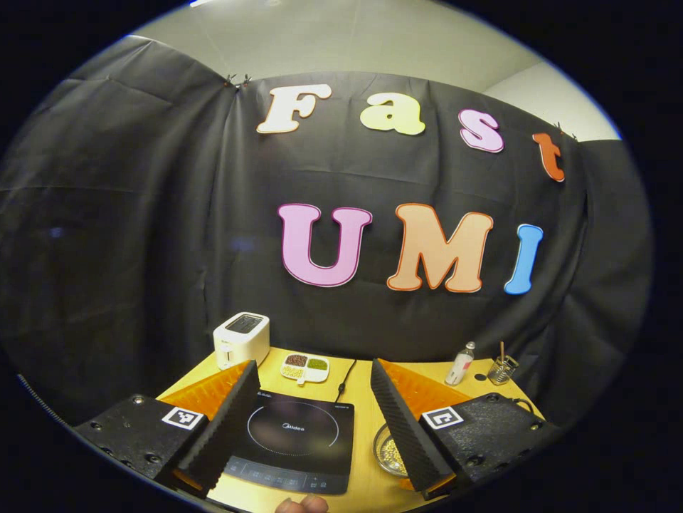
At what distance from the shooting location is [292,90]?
0.682m

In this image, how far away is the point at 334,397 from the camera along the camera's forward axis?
1.712 ft

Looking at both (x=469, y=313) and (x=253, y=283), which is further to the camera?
(x=253, y=283)

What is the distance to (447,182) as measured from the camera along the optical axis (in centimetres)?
62.7

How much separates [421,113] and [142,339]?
4.235ft

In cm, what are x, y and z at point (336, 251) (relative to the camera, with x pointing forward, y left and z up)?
(71.7, 1.6, 1.7)

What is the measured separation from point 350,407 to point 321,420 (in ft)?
0.287

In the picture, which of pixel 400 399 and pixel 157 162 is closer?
pixel 400 399

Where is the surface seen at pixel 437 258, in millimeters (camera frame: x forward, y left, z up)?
(655, -295, -5)

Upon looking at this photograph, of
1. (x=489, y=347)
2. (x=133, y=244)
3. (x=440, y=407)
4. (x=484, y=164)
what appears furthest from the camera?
(x=489, y=347)

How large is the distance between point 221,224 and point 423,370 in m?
0.956

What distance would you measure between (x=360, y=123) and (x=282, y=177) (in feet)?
1.135

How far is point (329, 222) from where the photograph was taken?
0.703m

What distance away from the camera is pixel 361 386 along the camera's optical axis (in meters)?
0.587

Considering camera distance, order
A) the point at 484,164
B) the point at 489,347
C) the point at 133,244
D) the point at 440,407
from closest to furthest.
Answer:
1. the point at 440,407
2. the point at 133,244
3. the point at 484,164
4. the point at 489,347

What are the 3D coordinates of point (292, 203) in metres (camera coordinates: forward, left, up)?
(0.714, 0.157, 0.198)

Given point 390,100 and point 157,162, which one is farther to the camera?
point 390,100

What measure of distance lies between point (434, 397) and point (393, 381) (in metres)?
0.029

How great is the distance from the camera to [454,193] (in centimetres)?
62.7

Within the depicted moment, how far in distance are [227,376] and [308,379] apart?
0.588 meters

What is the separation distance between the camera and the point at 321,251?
72.4 centimetres

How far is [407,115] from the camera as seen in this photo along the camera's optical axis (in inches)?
24.65

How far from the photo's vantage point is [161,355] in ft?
1.786
